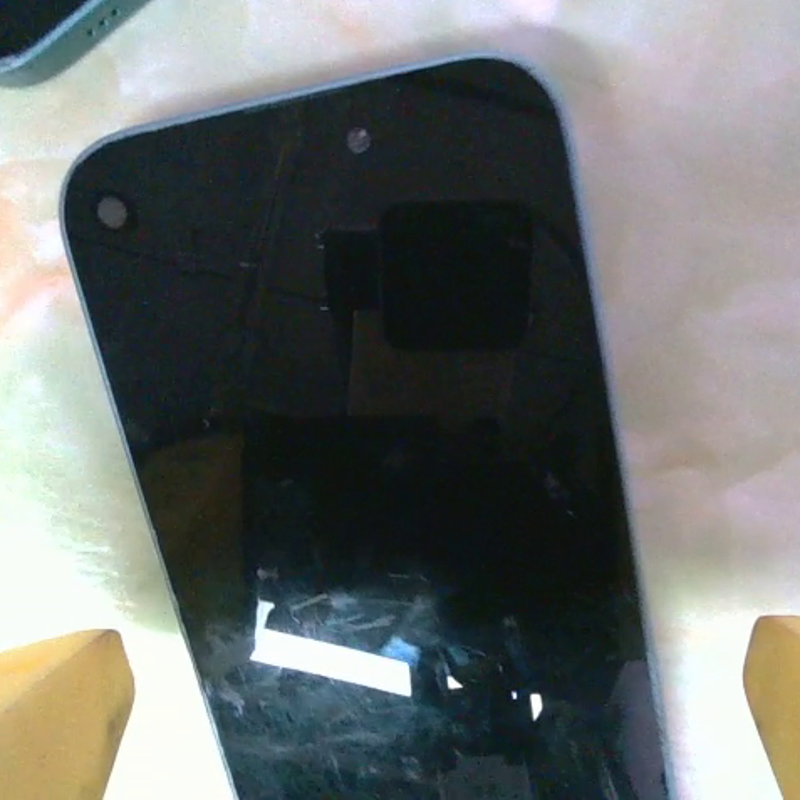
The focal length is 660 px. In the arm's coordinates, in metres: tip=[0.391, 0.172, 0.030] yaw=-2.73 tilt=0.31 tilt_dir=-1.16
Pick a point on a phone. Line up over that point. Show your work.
Phone: at (332, 279)
Where the gripper would land: (437, 616)
Gap right in the image ≈ -0.014 m
Gap up in the image ≈ 0.054 m
Image right, in the arm's axes = (cos(yaw), sin(yaw)) = (cos(-2.73), sin(-2.73)) = (-0.916, -0.400)
Image up, in the arm's axes = (-sin(yaw), cos(yaw)) = (0.400, -0.916)
Move = gap right × image right + gap up × image up = -0.014 × (-0.916, -0.400) + 0.054 × (0.400, -0.916) = (0.034, -0.044) m
New position = tip + move = (0.391, 0.172) + (0.034, -0.044) = (0.425, 0.128) m
Distance to move = √(0.034² + (-0.044)²) = 0.056 m
Already lined up (within 0.02 m)? 0.056 ≥ 0.02, so no
